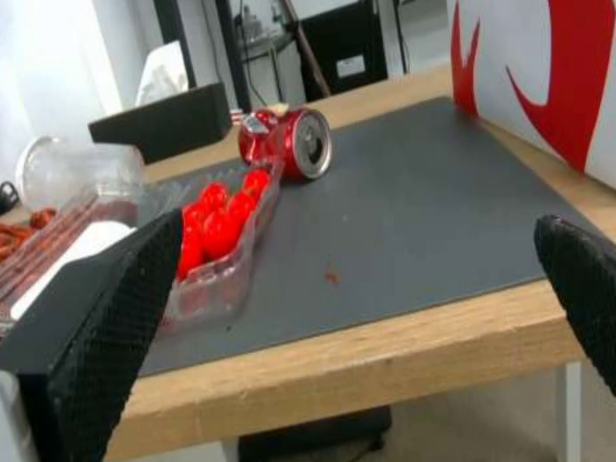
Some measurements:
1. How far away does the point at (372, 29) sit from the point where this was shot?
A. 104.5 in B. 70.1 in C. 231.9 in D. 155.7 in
A
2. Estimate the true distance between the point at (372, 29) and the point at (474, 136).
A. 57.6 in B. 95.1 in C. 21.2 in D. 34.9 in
B
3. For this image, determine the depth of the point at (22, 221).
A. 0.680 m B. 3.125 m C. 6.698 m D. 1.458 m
A
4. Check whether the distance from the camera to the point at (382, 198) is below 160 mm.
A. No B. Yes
A
